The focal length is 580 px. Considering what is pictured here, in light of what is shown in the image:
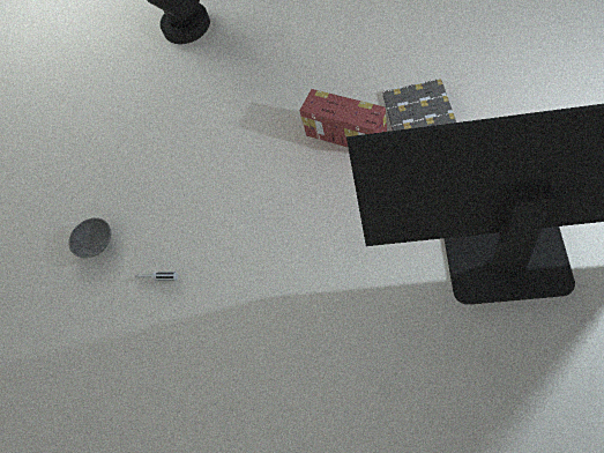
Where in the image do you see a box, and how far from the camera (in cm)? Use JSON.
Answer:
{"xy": [340, 117], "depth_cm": 123.3}

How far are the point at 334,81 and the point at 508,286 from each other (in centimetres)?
64.2

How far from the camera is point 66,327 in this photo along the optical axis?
4.006ft

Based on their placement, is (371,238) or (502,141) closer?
(502,141)

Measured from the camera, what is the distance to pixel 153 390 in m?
1.126

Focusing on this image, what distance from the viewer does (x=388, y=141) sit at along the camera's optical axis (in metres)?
0.767

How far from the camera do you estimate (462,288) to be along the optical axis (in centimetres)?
110.2

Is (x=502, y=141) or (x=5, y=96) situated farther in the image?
(x=5, y=96)

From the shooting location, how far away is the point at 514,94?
1.297 m

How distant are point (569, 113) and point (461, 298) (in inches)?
18.15

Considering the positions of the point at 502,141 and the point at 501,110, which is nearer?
the point at 502,141

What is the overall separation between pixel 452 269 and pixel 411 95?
1.439ft

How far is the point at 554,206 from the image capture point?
0.936 m

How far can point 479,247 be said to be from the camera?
44.61 inches

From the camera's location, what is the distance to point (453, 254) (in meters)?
1.136

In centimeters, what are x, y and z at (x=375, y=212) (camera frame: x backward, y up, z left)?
(-93.5, 2.3, -11.9)

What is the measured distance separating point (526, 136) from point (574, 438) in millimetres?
528

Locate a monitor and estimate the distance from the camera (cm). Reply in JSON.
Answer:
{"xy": [514, 190], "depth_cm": 87.9}

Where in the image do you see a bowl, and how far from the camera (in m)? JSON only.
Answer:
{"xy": [90, 238], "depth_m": 1.310}

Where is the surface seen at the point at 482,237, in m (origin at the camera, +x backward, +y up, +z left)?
(-1.142, -0.021, -0.355)
